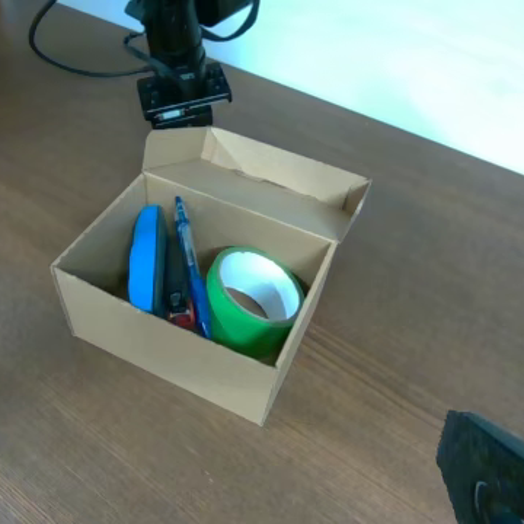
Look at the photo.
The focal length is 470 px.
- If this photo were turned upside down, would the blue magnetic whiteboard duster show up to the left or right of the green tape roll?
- Right
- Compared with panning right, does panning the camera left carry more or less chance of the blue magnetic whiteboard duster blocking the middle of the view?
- More
